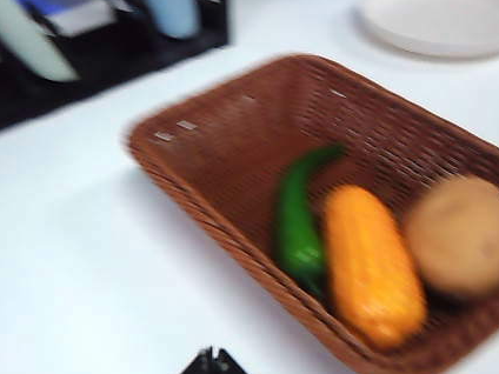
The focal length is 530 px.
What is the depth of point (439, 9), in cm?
64.0
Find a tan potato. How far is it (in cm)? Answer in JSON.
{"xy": [464, 236], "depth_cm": 29.2}
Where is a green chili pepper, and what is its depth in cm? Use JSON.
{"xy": [298, 218], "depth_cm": 36.0}
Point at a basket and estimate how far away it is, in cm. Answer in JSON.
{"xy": [217, 153], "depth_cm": 45.2}
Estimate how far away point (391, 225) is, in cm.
33.4
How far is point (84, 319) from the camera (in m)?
0.381
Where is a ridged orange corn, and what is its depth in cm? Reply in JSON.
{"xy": [370, 265], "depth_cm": 30.6}
